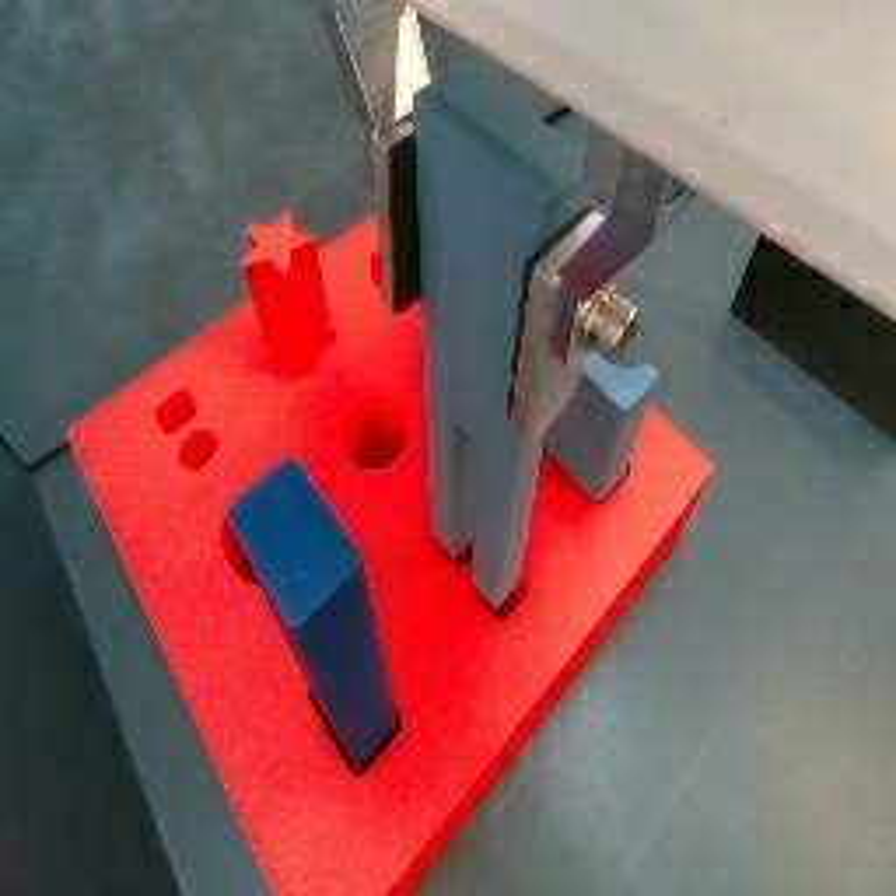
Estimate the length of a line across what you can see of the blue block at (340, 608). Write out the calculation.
Physical span ≈ 2.1 cm
Endpoints: (289, 633), (368, 595)
Apparent span = sqrt((368 - 289)^2 + (633 - 595)^2) = 88 px
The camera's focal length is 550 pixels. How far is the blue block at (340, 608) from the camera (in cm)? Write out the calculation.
Distance from the camera = focal length * physical span / apparent span = 550 * 2.1 / 88 = 13.1 cm
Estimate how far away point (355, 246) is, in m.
0.339
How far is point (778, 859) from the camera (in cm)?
23.1
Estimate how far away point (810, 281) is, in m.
0.329
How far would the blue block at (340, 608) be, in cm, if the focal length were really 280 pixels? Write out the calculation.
Distance from the camera = focal length * physical span / apparent span = 280 * 2.1 / 88 = 6.7 cm
